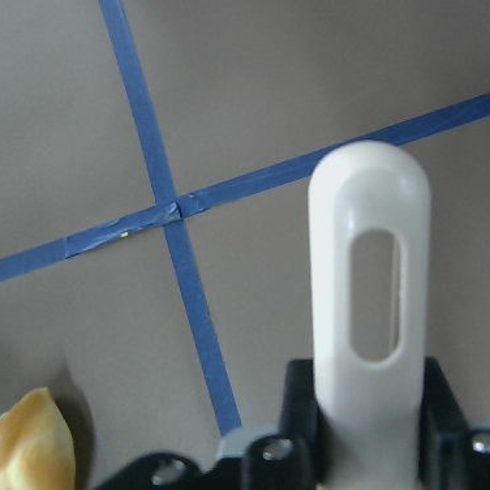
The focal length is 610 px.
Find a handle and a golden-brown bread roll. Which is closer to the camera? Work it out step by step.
Handle: at (369, 187), depth ~ 12.8 cm
Golden-brown bread roll: at (26, 451), depth ~ 25.2 cm
Comparison: 12.8 < 25.2
Closer: handle
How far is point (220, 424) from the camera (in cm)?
26.1
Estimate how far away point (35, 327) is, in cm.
27.1
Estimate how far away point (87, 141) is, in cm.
28.0
